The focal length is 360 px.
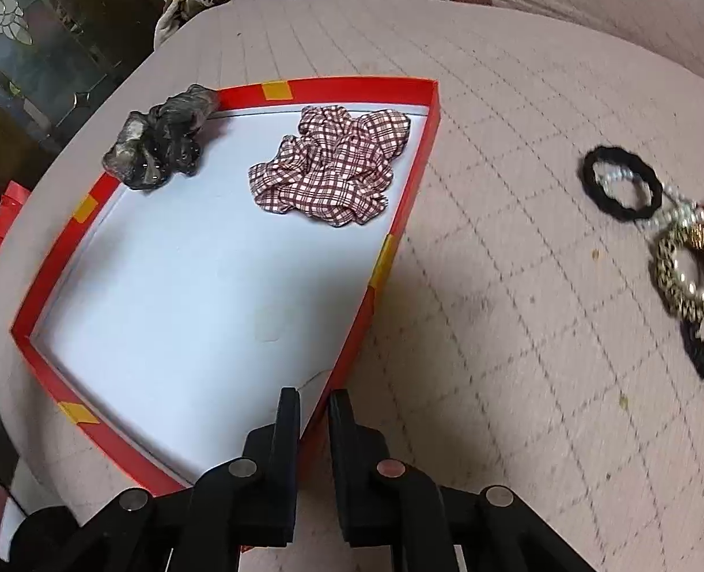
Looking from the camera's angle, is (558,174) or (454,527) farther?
(558,174)

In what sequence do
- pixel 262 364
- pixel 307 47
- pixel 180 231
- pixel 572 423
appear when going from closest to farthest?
pixel 572 423 → pixel 262 364 → pixel 180 231 → pixel 307 47

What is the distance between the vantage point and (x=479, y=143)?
20.2 centimetres

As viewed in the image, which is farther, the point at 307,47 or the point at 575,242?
the point at 307,47

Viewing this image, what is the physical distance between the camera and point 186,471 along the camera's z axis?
0.139 m

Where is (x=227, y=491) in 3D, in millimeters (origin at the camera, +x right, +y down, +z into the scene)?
(-26, 45, 64)

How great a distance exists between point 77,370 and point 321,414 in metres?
0.177

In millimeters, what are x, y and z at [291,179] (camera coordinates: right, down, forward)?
(-30, -55, 173)

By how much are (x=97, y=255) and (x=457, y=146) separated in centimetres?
27.5

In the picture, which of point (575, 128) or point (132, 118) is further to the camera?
point (132, 118)

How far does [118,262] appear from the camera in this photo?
214 millimetres

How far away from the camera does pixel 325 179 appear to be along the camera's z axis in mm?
168

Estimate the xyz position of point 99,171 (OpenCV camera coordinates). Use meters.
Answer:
(-0.295, -0.144, 0.327)

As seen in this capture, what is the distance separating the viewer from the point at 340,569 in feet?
0.358

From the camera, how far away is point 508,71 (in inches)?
9.24

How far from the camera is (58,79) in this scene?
582 millimetres

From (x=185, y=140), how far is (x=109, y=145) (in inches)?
9.59

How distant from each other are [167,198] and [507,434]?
26.2 centimetres

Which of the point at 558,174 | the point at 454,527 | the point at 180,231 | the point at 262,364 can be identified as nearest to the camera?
the point at 454,527

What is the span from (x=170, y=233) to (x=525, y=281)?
21.5 centimetres

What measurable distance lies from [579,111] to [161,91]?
49.2 cm

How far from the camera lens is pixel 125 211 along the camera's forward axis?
0.244 m

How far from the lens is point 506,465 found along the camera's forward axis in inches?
4.67
